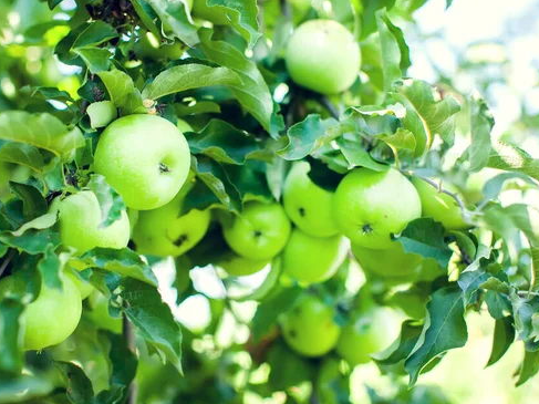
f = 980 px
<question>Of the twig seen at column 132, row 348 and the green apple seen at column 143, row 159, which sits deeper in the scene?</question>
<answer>That's the twig.</answer>
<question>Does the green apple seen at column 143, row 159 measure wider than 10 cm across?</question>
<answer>no</answer>
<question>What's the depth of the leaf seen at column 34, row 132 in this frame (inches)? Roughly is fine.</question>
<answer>About 26 in from the camera.</answer>
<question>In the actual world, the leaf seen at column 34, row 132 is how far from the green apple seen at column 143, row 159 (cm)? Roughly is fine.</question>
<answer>Best guess: 9 cm.</answer>
